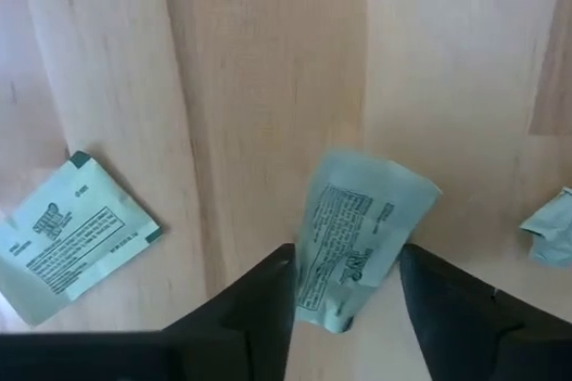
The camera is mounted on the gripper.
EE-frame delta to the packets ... left by 0.1 centimeters / up by 0.8 centimeters / back by 0.2 centimeters
